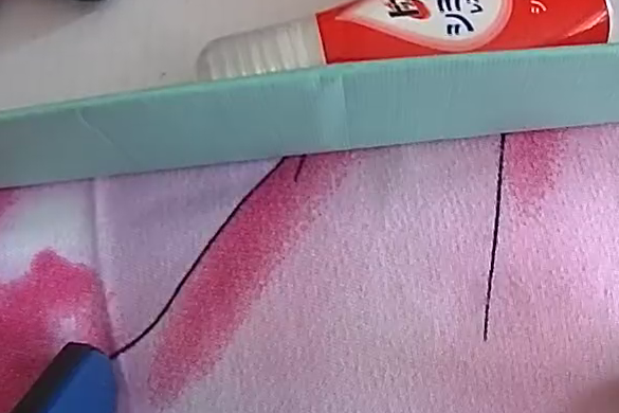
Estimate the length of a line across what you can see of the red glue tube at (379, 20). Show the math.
Physical size ≈ 6.5 cm
Edge pixels: (247, 32), (606, 1)
Apparent size = sqrt((606 - 247)^2 + (32 - 1)^2) = 360 px
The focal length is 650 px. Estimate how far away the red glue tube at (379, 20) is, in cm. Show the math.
Distance = focal length * physical size / apparent size = 650 * 6.5 / 360 = 11.7 cm
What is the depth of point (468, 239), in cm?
11.5
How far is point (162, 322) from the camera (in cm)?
10.8
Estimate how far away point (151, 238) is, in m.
0.115
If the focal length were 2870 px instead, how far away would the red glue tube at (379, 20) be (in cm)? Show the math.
Distance = focal length * physical size / apparent size = 2870 * 6.5 / 360 = 51.8 cm
